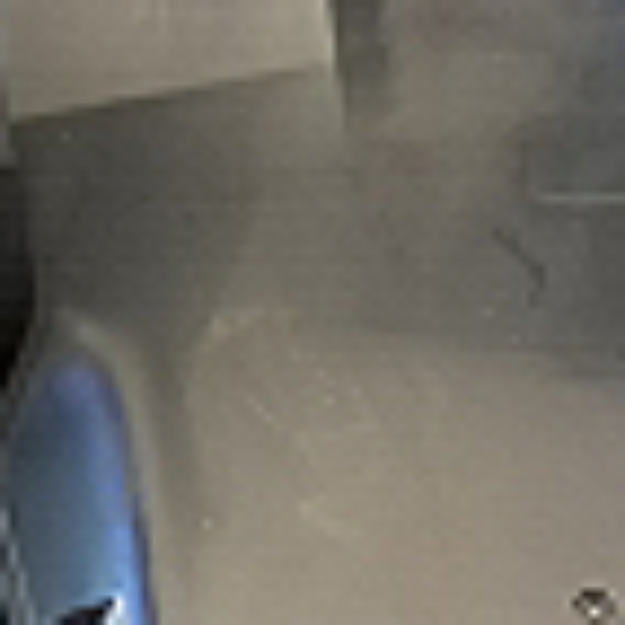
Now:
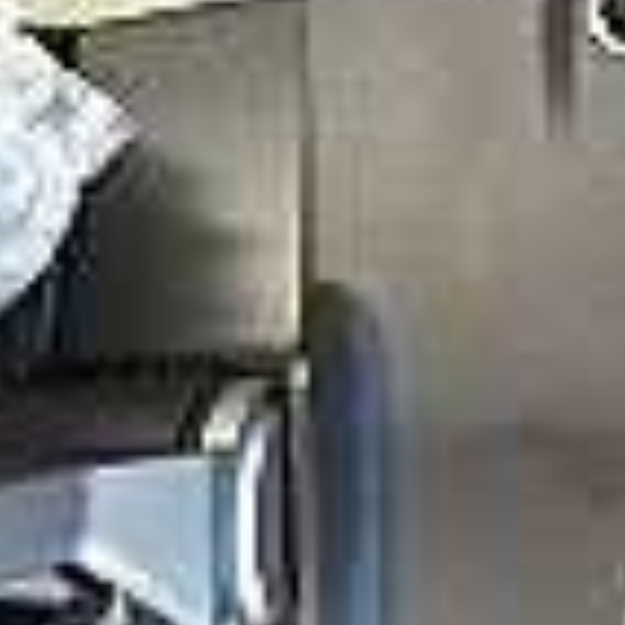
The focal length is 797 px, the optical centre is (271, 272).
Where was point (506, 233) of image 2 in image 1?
[290, 220]
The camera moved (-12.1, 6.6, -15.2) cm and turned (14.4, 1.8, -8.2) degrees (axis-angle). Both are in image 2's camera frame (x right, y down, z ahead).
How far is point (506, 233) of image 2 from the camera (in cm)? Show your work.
In image 1: (290, 220)
Lens distortion: small
Corrected for the turn = (290, 220) rotated by (-14.4, -1.8, 8.2) degrees = (258, 423)
Disparity in x = 258 − 506 = -248 px
Pixels from centre = 258 − 271 = -13 px
Depth = (focal length × move right − pixels from centre × move ahead) / disparity = (797 × (-12.1) − (-13) × (-15.2)) / (-248) = (-9643.7 − 197.6) / (-248) = -9841.3 / (-248) = 39.7 cm
